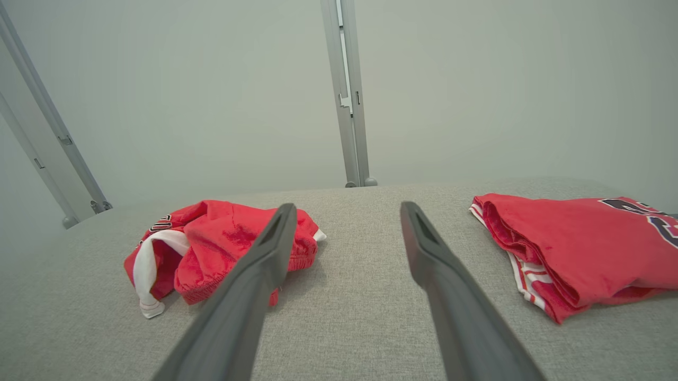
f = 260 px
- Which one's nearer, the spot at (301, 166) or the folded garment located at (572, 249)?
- The folded garment located at (572, 249) is the nearer one.
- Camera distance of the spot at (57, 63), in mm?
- The depth is 711mm.
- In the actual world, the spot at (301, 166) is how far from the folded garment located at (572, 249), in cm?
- It comes to 59.5cm.
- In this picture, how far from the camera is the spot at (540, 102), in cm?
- Maybe 53.6cm.
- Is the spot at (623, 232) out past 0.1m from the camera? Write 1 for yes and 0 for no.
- 1
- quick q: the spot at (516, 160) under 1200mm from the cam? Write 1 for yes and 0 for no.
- 1
